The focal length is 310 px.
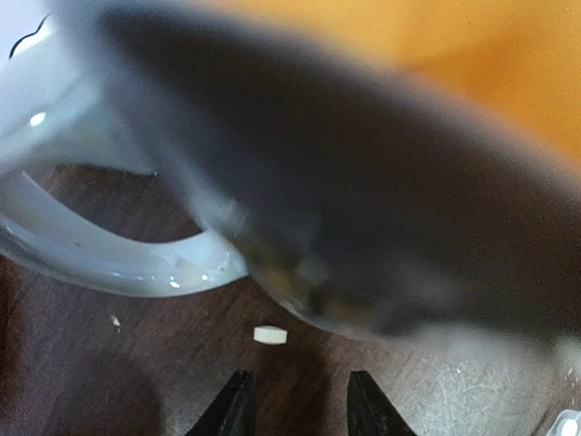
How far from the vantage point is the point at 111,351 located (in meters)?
0.111

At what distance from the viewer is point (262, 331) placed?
10.9 cm

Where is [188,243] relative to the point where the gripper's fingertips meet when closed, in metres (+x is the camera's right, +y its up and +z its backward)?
(-0.038, 0.047, -0.004)

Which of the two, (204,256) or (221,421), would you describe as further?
(204,256)

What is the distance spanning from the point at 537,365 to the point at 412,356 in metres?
0.071

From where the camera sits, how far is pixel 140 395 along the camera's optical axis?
0.347 feet

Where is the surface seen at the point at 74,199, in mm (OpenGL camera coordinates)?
(-121, 15, -135)

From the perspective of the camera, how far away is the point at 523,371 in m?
0.107

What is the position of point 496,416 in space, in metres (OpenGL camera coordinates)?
(0.090, -0.086, -0.101)

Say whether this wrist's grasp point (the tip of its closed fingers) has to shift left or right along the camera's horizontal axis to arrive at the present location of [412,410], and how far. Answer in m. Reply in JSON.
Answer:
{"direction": "right", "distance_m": 0.046}

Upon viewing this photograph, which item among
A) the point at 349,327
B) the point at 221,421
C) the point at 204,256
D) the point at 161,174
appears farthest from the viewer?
the point at 161,174

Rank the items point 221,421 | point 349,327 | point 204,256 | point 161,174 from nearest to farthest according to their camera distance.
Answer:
point 221,421, point 204,256, point 349,327, point 161,174

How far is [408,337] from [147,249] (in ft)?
0.342

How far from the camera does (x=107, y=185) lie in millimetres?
137

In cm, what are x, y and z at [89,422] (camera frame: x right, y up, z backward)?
(-9.8, -9.2, -10.0)

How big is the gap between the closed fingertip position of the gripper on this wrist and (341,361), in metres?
0.024

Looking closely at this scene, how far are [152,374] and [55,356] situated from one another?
0.058 metres

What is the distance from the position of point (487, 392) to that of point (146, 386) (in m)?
0.149

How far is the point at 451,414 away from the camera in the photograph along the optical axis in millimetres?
103

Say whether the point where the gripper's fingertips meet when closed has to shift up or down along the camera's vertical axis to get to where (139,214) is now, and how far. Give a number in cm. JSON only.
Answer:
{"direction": "up", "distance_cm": 5.9}

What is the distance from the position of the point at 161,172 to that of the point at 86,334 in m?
0.087

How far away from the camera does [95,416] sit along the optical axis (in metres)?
0.101

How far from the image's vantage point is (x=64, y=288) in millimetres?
120

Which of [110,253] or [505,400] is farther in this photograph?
[505,400]

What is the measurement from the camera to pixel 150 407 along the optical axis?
0.104 metres
